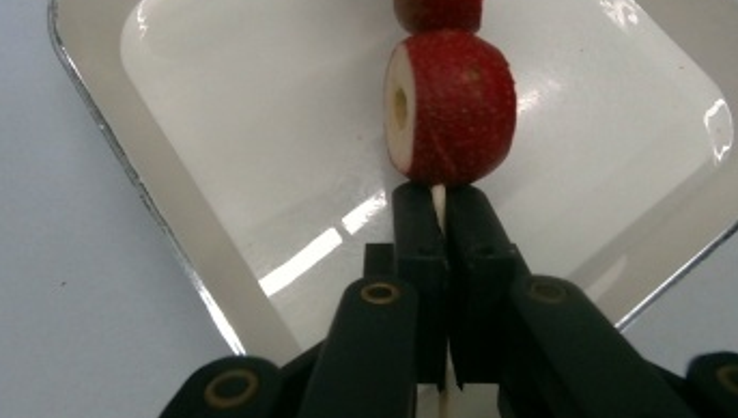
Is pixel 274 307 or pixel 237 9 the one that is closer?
pixel 274 307

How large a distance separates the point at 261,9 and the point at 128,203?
64 mm

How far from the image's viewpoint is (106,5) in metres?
0.12

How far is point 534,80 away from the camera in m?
0.13

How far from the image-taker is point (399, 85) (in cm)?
8.9

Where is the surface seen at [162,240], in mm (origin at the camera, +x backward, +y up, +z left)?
(-117, -8, 51)

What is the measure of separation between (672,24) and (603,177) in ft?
0.17

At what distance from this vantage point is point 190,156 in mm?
120

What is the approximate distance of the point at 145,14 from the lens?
0.429 ft

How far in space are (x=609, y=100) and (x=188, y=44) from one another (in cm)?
11.8

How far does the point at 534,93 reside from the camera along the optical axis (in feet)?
0.42

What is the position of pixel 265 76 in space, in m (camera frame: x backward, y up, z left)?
(-0.126, 0.036, 0.028)

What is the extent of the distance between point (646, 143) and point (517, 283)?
0.08 metres

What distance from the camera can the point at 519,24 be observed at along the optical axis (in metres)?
0.13

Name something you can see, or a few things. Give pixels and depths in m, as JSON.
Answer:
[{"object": "thin wooden skewer", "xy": [440, 201], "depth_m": 0.090}]

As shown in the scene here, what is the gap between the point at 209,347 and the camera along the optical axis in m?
0.11
